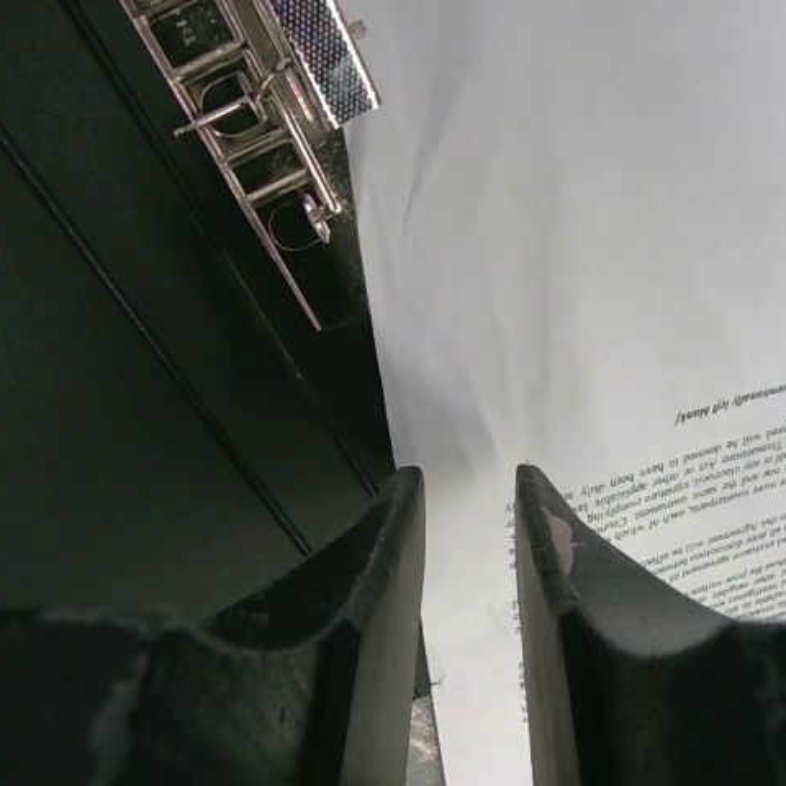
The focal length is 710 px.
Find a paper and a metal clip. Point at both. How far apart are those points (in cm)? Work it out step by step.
Paper: at (737, 216), depth ≈ 15.7 cm
Metal clip: at (259, 64), depth ≈ 11.5 cm
Offset across the image ≈ 9.5 cm
Depth offset = 15.7 − 11.5 = 4.2 cm
Distance = √(offset across the image² + depth offset²) = √(9.5² + 4.2²) = 10.4 cm
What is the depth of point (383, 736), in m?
0.085
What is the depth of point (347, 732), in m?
0.062
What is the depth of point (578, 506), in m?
0.177
